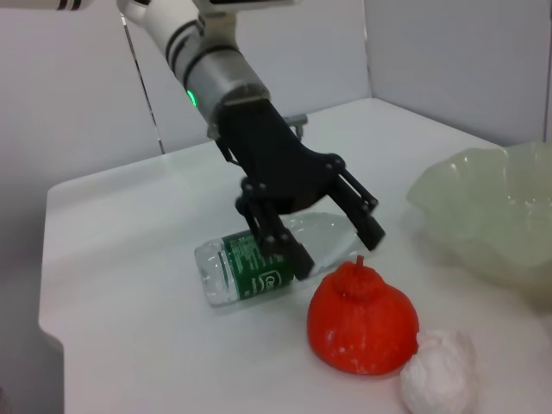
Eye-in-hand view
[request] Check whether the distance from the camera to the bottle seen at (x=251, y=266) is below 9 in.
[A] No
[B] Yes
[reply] [A]
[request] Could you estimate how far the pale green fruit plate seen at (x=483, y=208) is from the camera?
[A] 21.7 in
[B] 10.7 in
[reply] [A]
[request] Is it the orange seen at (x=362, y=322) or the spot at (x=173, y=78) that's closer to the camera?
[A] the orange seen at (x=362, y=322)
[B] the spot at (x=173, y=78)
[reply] [A]
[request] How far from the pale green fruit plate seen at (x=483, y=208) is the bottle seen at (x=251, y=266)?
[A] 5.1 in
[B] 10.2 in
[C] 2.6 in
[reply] [B]
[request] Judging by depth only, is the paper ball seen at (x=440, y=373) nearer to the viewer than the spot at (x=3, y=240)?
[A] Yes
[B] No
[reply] [A]
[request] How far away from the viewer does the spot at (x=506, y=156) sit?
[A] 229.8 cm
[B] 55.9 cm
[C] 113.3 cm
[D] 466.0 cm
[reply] [B]
